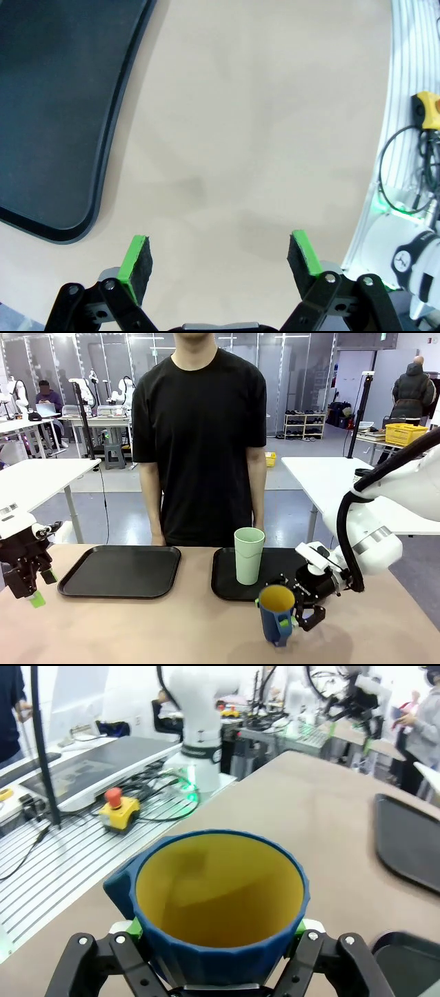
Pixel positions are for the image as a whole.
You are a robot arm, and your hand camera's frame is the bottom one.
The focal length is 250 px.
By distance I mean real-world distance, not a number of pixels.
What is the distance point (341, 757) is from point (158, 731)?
239.7 cm

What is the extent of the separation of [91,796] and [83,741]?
0.590 m

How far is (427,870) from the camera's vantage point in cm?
34.3

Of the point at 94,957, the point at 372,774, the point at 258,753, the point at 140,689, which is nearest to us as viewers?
the point at 94,957

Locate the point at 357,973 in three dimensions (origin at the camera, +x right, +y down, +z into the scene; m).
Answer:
(0.051, 0.050, 0.072)

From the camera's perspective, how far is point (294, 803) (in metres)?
0.492

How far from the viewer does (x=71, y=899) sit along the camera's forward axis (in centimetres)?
40.9

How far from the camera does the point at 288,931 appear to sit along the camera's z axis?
3.32 inches

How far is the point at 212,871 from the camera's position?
0.461ft

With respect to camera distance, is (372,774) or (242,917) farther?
(372,774)

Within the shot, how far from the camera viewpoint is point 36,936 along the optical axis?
0.673 ft

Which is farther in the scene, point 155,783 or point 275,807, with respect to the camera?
point 155,783

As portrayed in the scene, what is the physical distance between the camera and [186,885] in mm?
139

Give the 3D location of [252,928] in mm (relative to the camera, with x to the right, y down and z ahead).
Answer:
(20, 56, 147)

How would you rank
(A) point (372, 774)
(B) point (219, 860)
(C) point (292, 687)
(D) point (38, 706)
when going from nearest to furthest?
(B) point (219, 860) → (D) point (38, 706) → (C) point (292, 687) → (A) point (372, 774)

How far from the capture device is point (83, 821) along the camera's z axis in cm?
61.8

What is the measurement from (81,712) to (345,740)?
4.814 feet

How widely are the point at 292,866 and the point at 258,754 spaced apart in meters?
2.183

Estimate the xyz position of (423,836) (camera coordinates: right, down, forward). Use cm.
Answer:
(46.8, -0.4, 43.7)

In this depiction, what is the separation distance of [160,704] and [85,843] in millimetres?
2178

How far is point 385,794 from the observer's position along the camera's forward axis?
55.7 centimetres

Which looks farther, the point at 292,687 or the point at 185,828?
the point at 292,687

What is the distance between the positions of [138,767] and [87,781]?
0.644 feet
